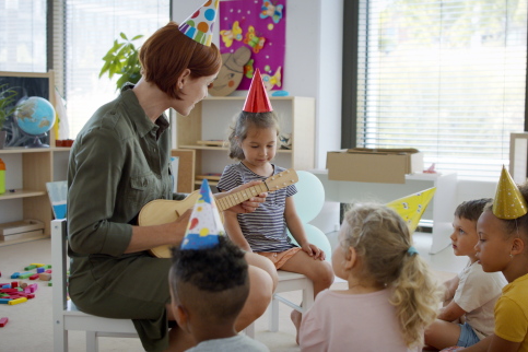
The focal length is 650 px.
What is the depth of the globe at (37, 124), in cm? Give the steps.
Edges: (34, 96), (34, 147)
True size ≈ 34.3 cm
Size in the image = 147 − 96 = 51 px
Distance = focal length × true size ÷ size in the image = 650 × 34.3 ÷ 51 = 437.2 cm
